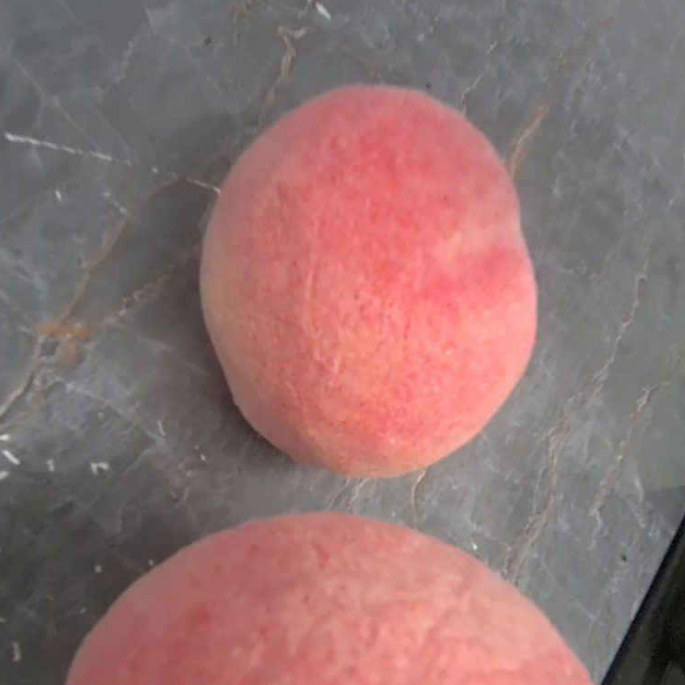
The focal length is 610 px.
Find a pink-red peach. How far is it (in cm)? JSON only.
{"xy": [370, 285], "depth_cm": 10.8}
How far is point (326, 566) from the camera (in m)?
0.078
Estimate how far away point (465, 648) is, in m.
0.072
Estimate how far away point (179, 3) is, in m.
0.179
